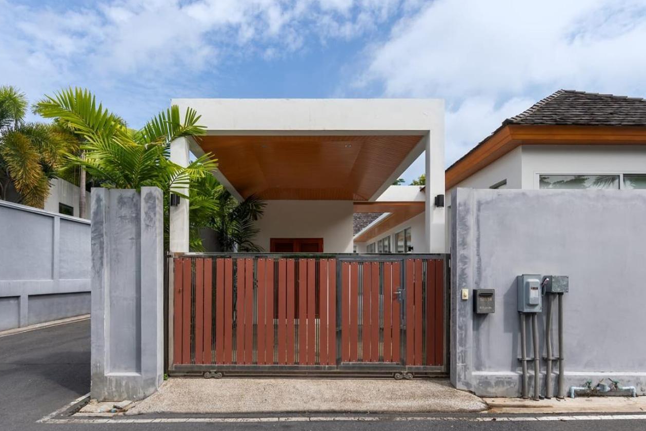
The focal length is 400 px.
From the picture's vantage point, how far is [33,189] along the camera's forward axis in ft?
43.9

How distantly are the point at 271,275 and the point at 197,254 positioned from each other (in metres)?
1.08

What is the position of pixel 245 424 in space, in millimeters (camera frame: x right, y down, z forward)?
(-825, 2219, 4073)

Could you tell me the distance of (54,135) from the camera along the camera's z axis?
13816 millimetres

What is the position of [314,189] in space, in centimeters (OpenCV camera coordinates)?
(-26, -75, 1165)

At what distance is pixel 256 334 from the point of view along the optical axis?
5370mm

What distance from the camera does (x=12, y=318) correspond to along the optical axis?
977 cm

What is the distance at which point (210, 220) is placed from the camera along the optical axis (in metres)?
9.82

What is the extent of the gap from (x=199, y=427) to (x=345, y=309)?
236 centimetres

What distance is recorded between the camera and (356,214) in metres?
23.3

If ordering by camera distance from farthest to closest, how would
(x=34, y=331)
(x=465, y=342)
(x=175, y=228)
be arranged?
(x=34, y=331) → (x=175, y=228) → (x=465, y=342)

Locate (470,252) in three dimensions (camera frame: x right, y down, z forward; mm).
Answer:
(1880, 479, 5168)

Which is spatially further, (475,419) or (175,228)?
(175,228)

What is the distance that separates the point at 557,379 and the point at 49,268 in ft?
40.6

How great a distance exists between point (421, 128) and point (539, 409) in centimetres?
420

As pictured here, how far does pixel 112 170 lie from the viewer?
532 centimetres

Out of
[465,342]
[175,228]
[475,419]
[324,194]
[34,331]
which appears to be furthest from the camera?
[324,194]

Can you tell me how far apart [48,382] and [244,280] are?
10.5 feet

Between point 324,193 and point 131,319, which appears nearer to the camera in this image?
point 131,319

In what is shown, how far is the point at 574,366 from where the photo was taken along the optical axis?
16.7ft

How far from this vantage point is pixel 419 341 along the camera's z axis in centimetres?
542

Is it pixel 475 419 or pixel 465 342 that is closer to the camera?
pixel 475 419

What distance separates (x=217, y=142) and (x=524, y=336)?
5766 mm
